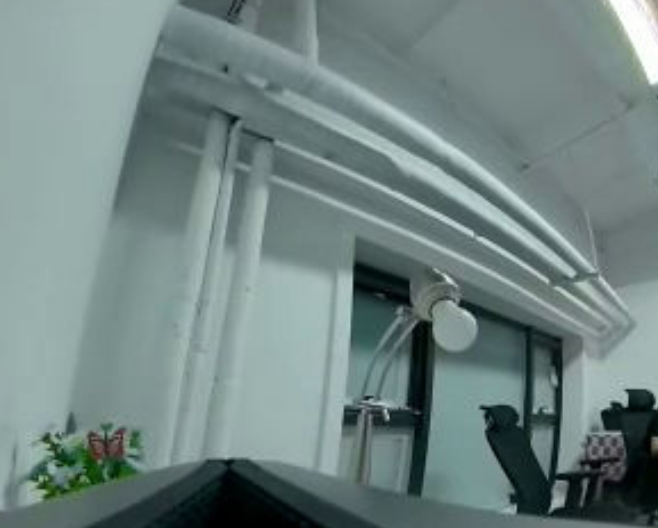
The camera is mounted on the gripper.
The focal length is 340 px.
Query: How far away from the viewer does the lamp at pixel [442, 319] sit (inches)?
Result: 16 inches
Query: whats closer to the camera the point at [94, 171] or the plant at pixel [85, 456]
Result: the plant at pixel [85, 456]
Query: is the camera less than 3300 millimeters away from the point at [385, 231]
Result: yes
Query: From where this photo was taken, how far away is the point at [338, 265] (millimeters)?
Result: 1683 millimeters
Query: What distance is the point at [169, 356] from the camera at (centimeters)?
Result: 93 centimeters
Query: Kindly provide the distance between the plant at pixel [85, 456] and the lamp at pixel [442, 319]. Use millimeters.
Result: 419 millimeters
